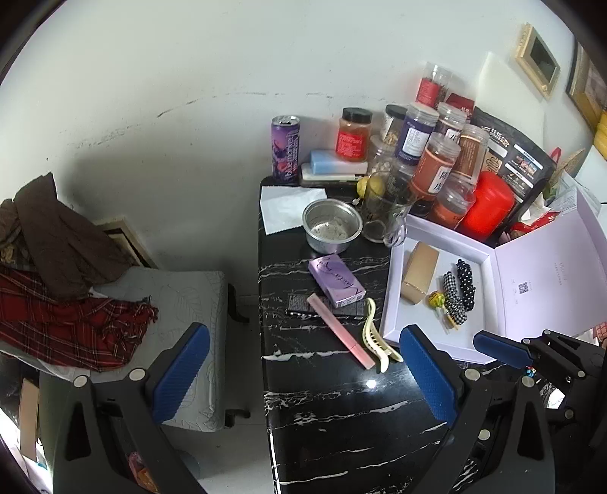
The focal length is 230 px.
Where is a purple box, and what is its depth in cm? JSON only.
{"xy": [336, 279], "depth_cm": 33.6}
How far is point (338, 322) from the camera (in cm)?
30.3
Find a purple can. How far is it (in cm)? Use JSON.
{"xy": [285, 148], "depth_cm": 42.0}
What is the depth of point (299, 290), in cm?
35.6
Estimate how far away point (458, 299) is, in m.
0.327
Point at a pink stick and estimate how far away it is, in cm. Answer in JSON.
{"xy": [340, 329], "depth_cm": 29.9}
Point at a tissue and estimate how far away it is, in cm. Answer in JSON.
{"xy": [288, 205], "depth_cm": 43.3}
